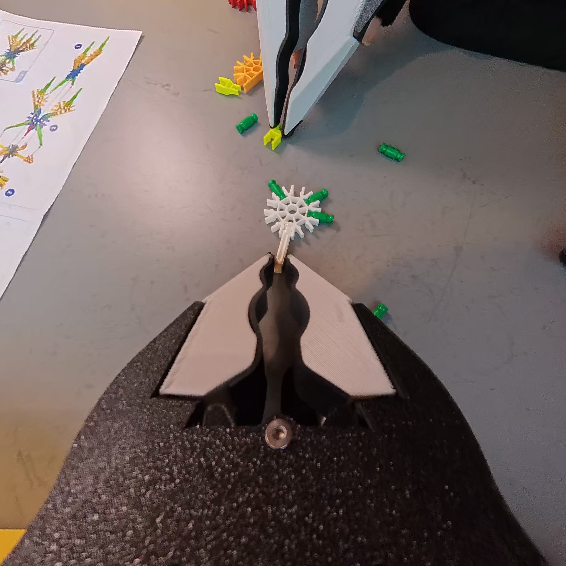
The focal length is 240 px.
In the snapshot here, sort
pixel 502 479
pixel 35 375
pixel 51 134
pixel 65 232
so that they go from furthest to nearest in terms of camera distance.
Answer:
pixel 51 134, pixel 65 232, pixel 35 375, pixel 502 479

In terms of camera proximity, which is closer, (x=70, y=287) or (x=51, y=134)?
(x=70, y=287)

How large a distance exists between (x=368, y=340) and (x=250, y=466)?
0.170 ft

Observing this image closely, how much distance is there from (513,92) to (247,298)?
0.257 meters

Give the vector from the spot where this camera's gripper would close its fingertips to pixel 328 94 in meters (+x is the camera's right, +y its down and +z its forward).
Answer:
(0.036, -0.136, 0.037)

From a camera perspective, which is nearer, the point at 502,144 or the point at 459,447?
the point at 459,447

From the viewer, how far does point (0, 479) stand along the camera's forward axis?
12.9cm

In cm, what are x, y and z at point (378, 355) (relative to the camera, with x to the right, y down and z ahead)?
(3.0, 2.3, 7.5)

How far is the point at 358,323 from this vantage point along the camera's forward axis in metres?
0.087

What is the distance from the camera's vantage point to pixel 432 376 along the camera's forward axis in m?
0.069

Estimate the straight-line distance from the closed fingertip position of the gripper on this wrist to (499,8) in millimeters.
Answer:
249

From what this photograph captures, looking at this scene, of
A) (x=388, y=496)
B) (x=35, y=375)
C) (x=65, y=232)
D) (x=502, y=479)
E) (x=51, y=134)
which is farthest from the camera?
(x=51, y=134)

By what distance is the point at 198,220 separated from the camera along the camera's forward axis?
0.166 m

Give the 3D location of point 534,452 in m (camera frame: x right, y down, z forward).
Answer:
(0.130, 0.088, 0.123)

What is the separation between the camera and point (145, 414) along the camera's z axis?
0.059 meters

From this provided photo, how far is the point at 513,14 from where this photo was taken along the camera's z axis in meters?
0.175

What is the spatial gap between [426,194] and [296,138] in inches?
4.04

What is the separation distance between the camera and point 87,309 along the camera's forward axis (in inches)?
5.99

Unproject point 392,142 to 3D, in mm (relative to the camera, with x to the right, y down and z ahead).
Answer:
(81, -103, 175)

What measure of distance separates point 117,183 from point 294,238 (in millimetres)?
139

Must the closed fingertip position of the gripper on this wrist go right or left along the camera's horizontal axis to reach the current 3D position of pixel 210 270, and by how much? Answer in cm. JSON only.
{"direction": "left", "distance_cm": 4.8}

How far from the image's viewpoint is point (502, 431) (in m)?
0.126

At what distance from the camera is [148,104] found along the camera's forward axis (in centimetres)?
19.4

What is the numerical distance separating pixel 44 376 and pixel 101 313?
0.047m

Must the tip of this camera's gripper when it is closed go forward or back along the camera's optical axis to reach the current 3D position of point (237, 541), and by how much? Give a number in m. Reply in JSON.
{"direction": "back", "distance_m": 0.114}

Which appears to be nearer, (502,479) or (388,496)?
(388,496)

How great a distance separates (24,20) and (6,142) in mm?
143
